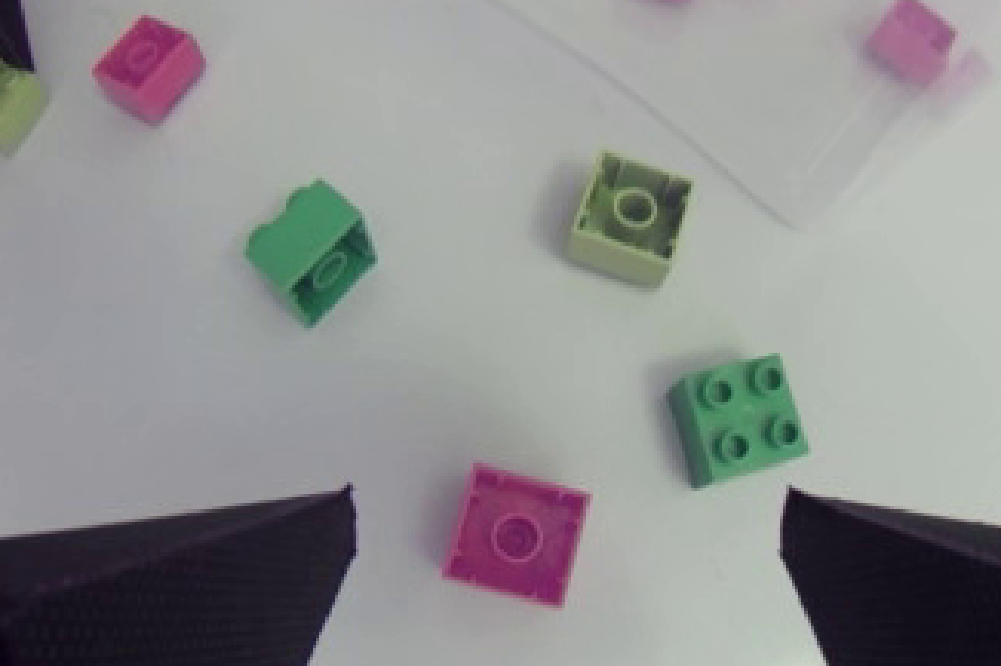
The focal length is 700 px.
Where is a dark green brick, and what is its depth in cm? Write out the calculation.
Location: (741, 415)
Opposite edges: (680, 435), (792, 403)
Apparent size = √((792 - 680)² + (435 - 403)²) = 116 px
Actual size ≈ 3.4 cm
Depth = focal length · actual size / apparent size = 700 · 3.4 / 116 = 20.5 cm
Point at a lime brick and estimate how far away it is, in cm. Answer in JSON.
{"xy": [627, 213], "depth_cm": 21.5}
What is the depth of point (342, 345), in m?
0.20
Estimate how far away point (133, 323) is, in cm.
19.8
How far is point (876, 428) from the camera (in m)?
0.22
